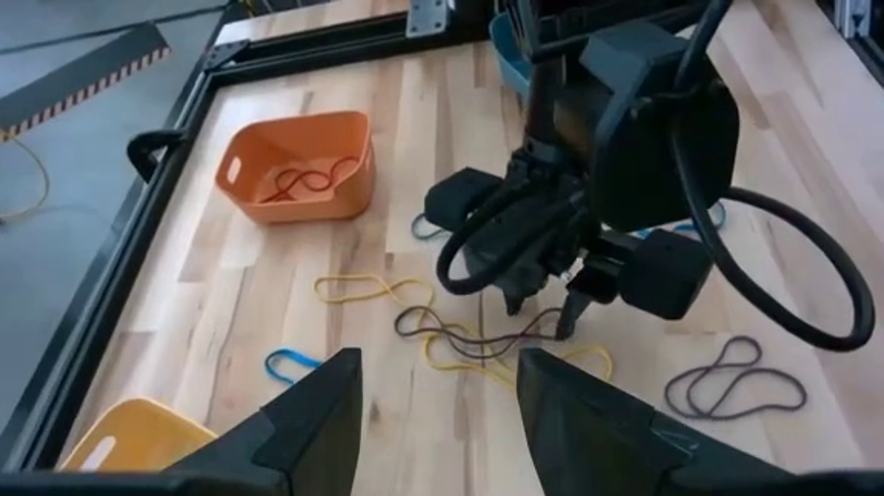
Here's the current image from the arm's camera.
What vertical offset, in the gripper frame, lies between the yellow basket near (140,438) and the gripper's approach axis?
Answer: 19.0 centimeters down
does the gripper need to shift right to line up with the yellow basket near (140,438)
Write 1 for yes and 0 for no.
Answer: 0
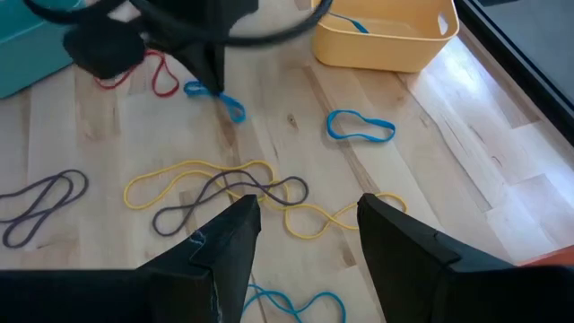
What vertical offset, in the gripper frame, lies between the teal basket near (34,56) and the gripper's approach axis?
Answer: 4.9 centimeters up
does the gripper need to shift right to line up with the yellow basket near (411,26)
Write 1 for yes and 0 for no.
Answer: 1
